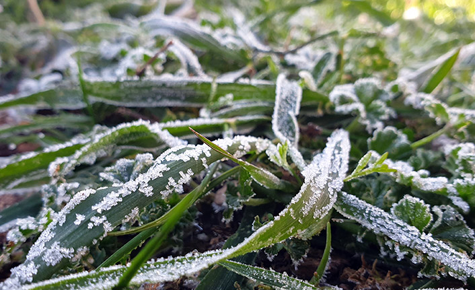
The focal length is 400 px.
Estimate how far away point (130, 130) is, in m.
0.134
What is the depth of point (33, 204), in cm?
14.0
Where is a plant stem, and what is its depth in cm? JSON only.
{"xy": [323, 258], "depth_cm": 11.2}
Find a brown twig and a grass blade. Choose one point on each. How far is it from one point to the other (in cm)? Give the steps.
Brown twig: at (151, 60), depth ~ 17.1 cm
Grass blade: at (115, 207), depth ~ 10.6 cm
Difference in the image plane ~ 5.2 cm
Depth difference = 17.1 - 10.6 = 6.5 cm
Distance = sqrt(difference in the image plane**2 + depth difference**2) = sqrt(5.2**2 + 6.5**2) = 8.3 cm
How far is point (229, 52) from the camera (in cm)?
19.9
